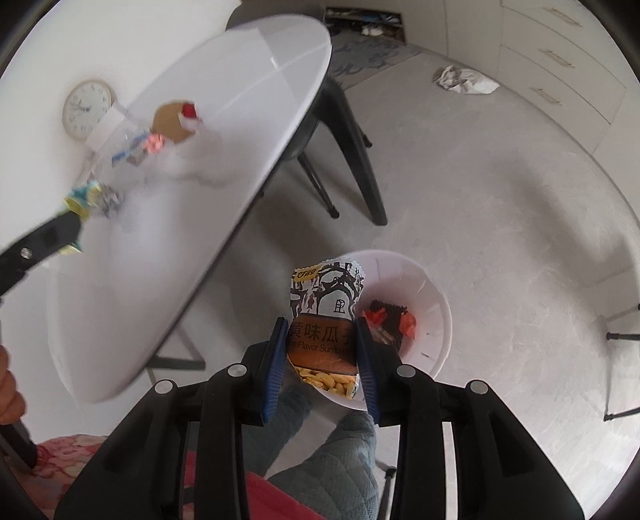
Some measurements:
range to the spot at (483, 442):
4.1 cm
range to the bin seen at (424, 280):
36.6 cm
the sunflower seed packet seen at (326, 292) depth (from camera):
11.6 cm
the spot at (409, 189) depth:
96.3 cm
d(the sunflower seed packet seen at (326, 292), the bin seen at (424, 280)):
29.9 cm
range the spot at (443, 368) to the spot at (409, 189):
72.0 cm
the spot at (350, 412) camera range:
73.8 cm
